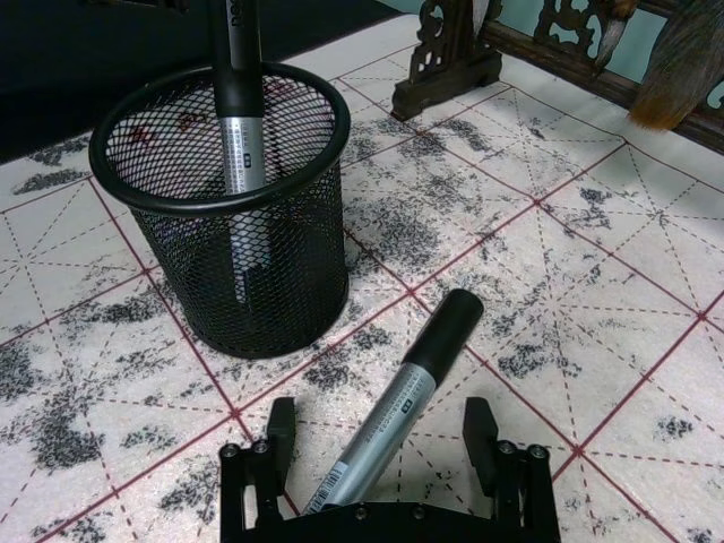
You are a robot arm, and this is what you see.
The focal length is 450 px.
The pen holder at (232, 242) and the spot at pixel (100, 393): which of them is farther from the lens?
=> the spot at pixel (100, 393)
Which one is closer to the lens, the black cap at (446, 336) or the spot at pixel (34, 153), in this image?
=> the black cap at (446, 336)
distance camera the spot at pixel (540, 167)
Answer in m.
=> 0.291 meters
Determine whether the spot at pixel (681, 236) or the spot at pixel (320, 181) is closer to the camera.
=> the spot at pixel (320, 181)
